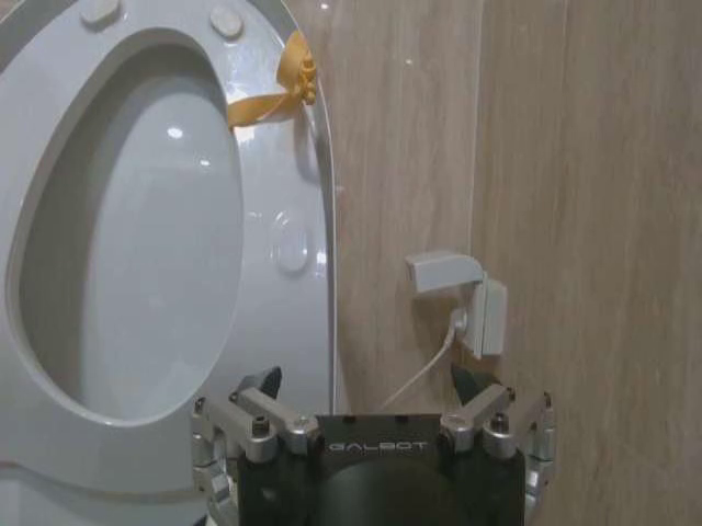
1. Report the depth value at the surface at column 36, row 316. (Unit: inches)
Somewhere near 12.6 inches.
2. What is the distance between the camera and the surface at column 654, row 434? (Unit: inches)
Maybe 12.3 inches.
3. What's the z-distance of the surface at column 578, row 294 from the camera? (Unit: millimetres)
It's roughly 412 millimetres from the lens.
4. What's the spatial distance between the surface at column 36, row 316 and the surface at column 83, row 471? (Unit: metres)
Roughly 0.116 metres in a straight line.
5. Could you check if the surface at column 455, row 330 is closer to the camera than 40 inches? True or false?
True.
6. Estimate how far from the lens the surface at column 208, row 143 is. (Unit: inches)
Close to 15.2 inches.
